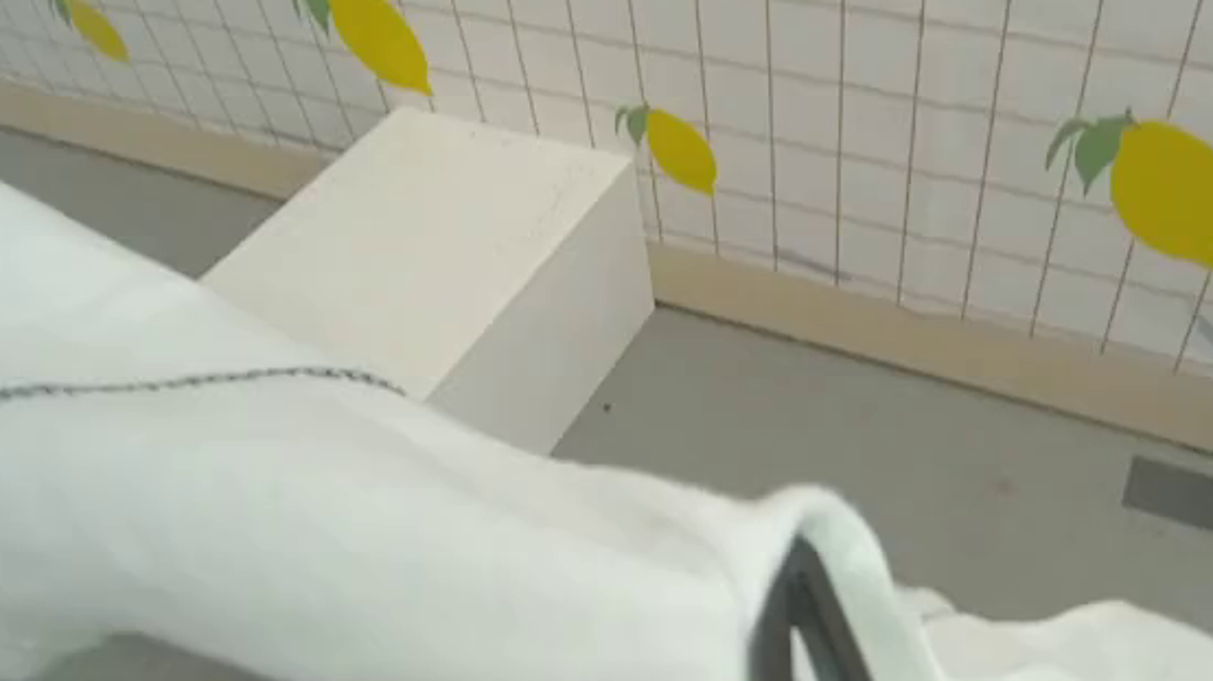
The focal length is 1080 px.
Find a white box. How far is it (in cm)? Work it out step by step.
Pixel: (439, 248)
Edges: (317, 176), (635, 333)
Size in the image = √((635 - 317)² + (333 - 176)²) = 355 px
Physical size ≈ 27.0 cm
Distance = focal length × physical size / size in the image = 1080 × 27.0 / 355 = 82.1 cm
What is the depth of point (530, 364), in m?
0.763
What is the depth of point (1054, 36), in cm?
61.0
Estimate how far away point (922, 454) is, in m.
0.788
